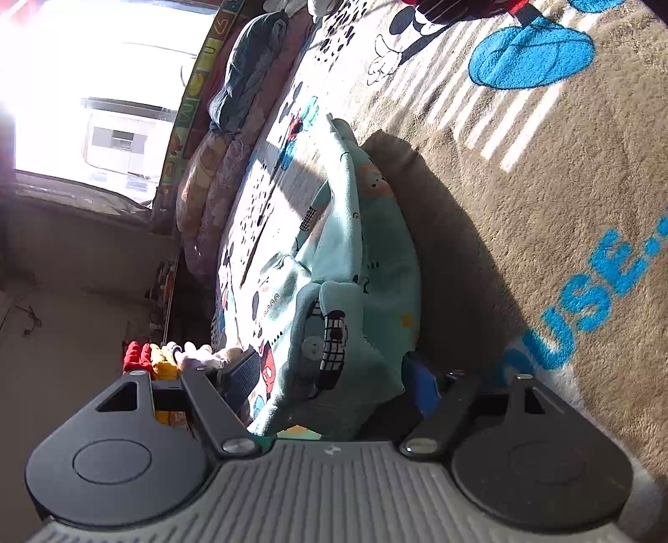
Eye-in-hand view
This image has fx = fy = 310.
depth of the spot at (x=107, y=275): 1.8 metres
the spot at (x=70, y=307) camera depth: 1.7 metres
lens-to-spot at (x=576, y=383) distance: 0.1 metres
true distance the spot at (x=376, y=120) to the spot at (x=104, y=90): 1.8 metres
the spot at (x=104, y=90) camera depth: 1.1 metres
Euclidean the spot at (x=576, y=383)–the spot at (x=70, y=307): 2.6 metres
